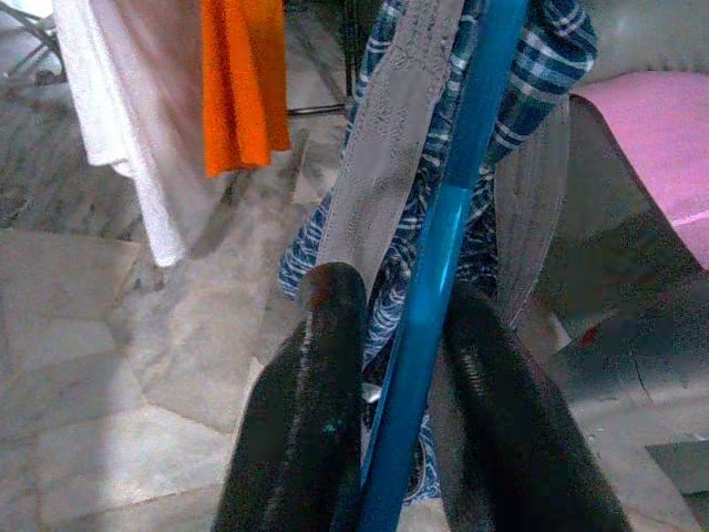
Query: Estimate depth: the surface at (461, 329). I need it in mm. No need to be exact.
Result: Maybe 72 mm.
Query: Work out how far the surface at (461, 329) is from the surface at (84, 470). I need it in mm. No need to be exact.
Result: I'd say 862 mm.
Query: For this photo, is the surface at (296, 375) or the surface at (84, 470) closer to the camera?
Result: The nearer one is the surface at (296, 375).
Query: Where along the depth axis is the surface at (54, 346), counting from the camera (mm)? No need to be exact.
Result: Estimated at 845 mm.
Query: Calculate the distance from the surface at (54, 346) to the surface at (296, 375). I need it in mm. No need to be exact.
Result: Close to 974 mm.
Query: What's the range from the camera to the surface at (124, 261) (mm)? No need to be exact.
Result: Estimated at 962 mm.
